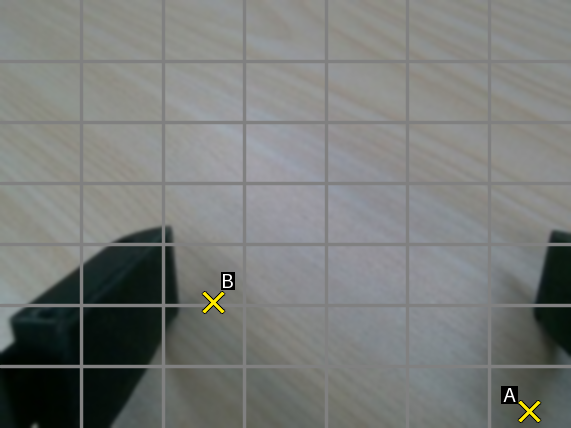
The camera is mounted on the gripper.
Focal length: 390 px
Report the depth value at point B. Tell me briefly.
Looking through the camera, point B is about 102 mm away.

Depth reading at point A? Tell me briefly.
Along the camera's viewing axis, point A is 84 mm out.

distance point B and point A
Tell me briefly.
As the crow flies, point B to point A is 80 mm.

